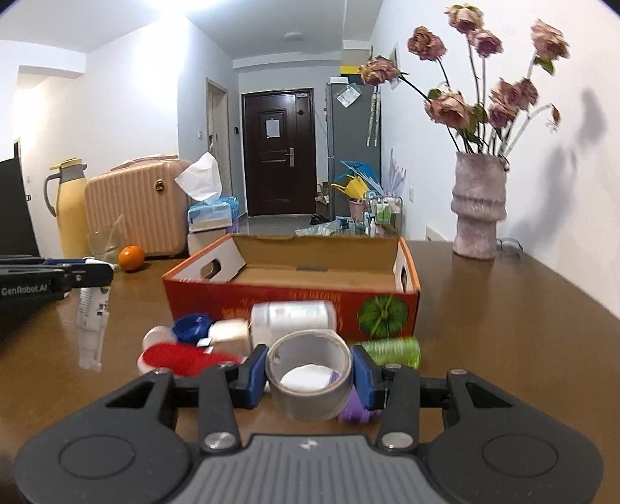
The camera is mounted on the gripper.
Operator: Which has the larger distance to the camera, the surface at (101, 123) or the surface at (261, 229)? Answer in a sentence.
Robot: My answer is the surface at (261, 229).
Operator: Which has the larger distance to the camera, the surface at (308, 179) or the surface at (527, 89)? Answer in a sentence.
Robot: My answer is the surface at (308, 179).
Operator: Which has the larger distance to the camera, the surface at (163, 349) or the surface at (274, 24)? Answer in a sentence.
Robot: My answer is the surface at (274, 24).
Operator: Say whether the surface at (349, 303) is located less than 0.1 m from the camera that shot this. True or false?
Robot: False.
